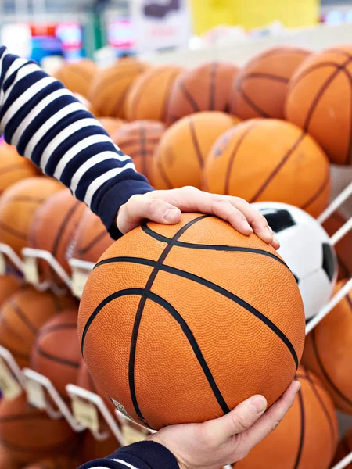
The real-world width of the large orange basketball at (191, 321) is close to 0.26 metres.
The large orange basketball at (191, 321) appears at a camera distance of 0.99 metres.
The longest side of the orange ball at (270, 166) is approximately 0.22 metres.
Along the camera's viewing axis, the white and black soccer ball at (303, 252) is 1.27 metres out.
